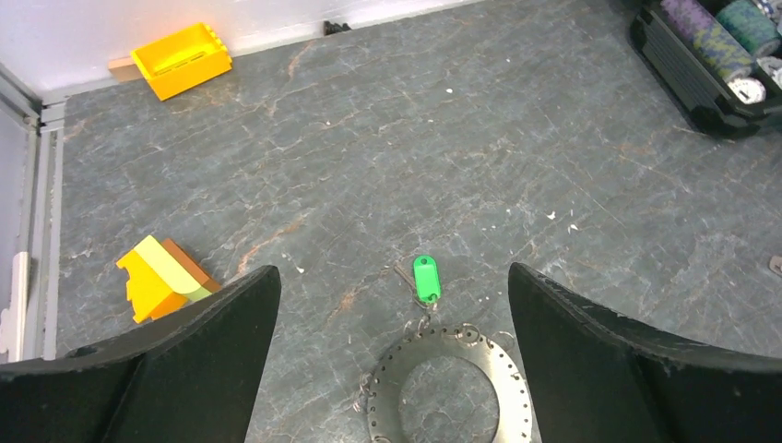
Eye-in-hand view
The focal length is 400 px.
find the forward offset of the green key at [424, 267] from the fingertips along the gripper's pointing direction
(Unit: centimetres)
13.6 cm
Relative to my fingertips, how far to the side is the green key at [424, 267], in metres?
0.030 m to the right
